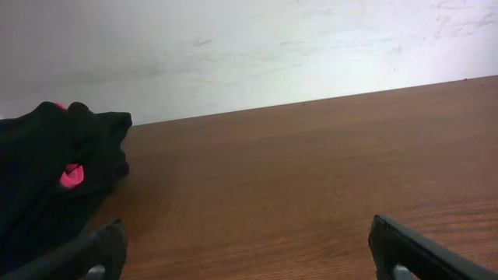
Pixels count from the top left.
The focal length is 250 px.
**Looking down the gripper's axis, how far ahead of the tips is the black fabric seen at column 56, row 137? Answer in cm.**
17.6

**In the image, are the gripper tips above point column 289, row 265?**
yes

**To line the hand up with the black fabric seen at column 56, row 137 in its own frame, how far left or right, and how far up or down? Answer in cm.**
21.1 to the left / 4.5 down

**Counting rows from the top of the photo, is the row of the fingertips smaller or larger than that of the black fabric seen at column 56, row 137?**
larger

